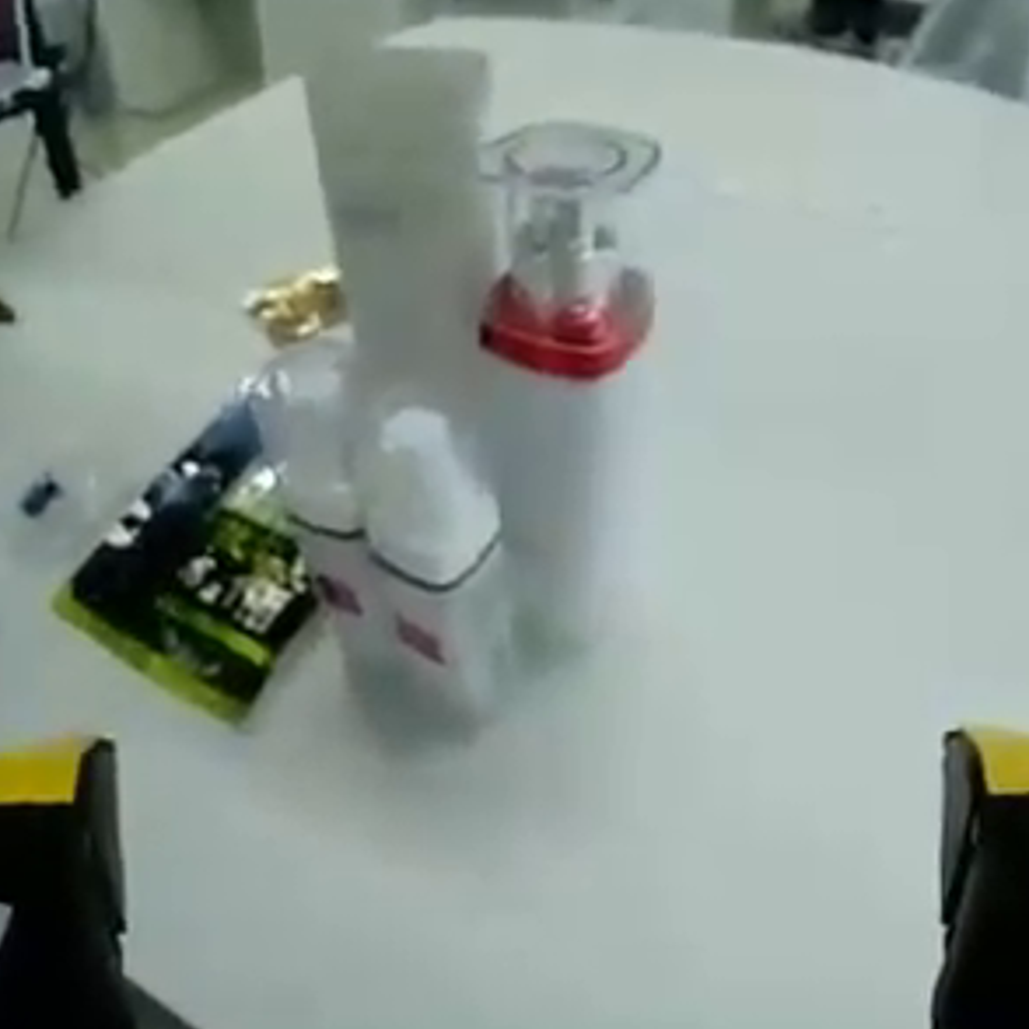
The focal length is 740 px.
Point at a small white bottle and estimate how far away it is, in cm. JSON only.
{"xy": [428, 505], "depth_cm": 16.7}
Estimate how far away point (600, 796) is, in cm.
20.9
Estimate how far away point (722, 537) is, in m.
0.29
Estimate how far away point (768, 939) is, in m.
0.17
